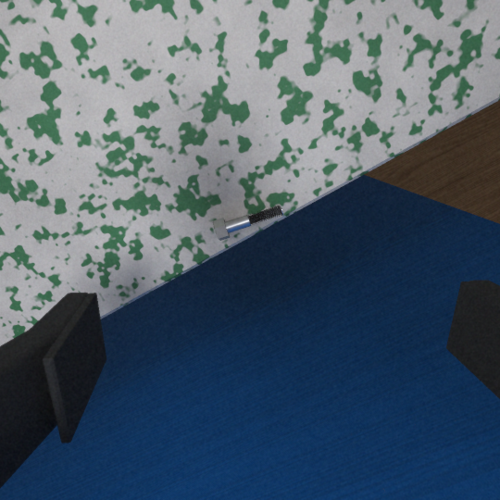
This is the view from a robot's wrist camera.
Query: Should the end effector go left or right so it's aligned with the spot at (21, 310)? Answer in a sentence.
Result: With the gripper as reference, the spot at (21, 310) sits to the left.
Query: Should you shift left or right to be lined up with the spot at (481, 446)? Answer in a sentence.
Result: With the gripper as reference, the spot at (481, 446) sits to the right.
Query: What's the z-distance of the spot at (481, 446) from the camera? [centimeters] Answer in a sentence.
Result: The spot at (481, 446) is at a depth of 22.5 centimetres.
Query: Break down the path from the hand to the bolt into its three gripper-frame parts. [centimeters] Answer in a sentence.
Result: The move that takes the tool tip to the bolt, in its own frame, is 0.2 centimetres to the left, 0.6 centimetres up and 8.1 centimetres forward.
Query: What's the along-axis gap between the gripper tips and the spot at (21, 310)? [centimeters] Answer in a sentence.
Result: The axial distance from the jaws to the spot at (21, 310) is 9.1 centimetres.
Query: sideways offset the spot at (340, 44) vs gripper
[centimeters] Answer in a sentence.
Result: In the left-right direction, the spot at (340, 44) is displaced from the claw by 3.8 centimetres to the right.
